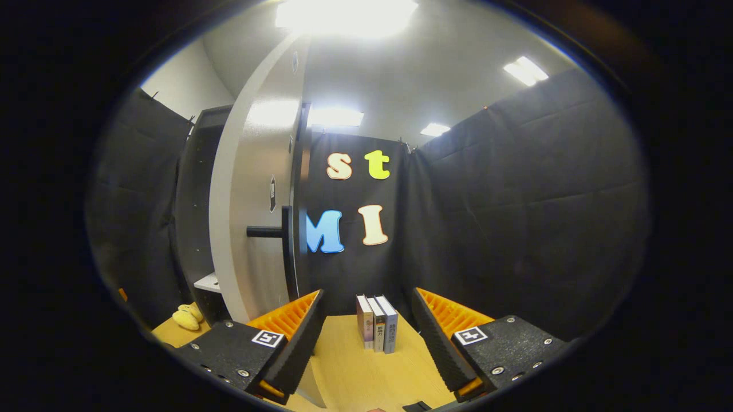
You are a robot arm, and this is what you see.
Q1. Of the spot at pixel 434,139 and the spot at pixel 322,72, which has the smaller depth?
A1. the spot at pixel 434,139

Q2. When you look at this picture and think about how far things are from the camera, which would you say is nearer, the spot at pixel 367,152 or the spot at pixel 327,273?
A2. the spot at pixel 327,273

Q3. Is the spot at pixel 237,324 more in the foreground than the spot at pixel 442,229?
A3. yes

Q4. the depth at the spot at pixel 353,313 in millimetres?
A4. roughly 1027mm

